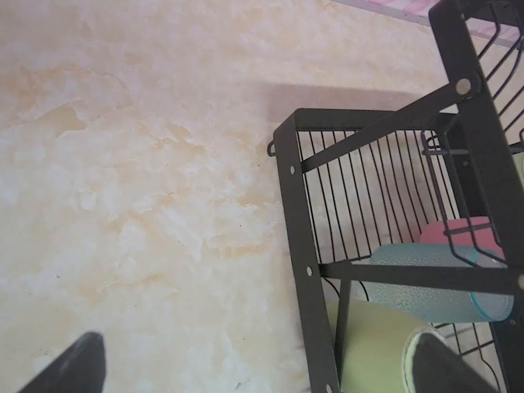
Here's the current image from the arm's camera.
### If you read the photo like a line of English text, does the dish rack at (350, 180) come after or before the middle?
after

### If the photo were rotated a quarter turn clockwise, would the dish rack at (350, 180) end up nearer the bottom or top?
bottom

### Which half of the photo could you skip when looking for the frosted teal tumbler at (438, 306), right or left?
left

